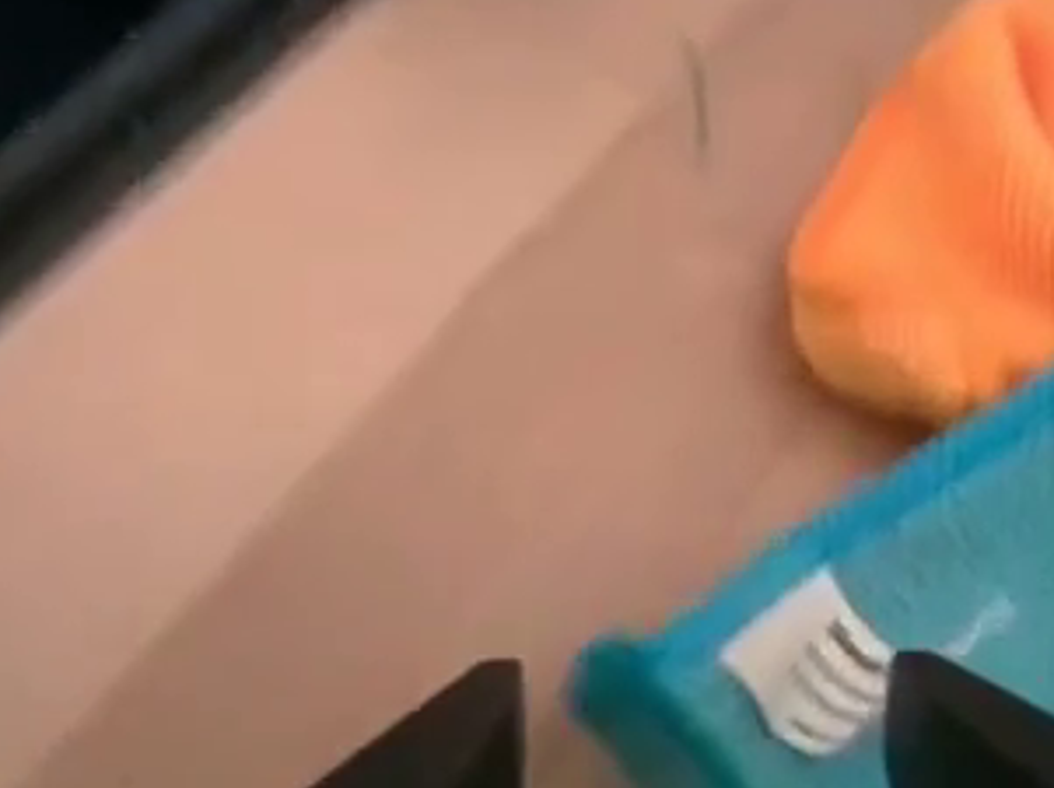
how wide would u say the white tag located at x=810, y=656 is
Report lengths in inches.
0.6

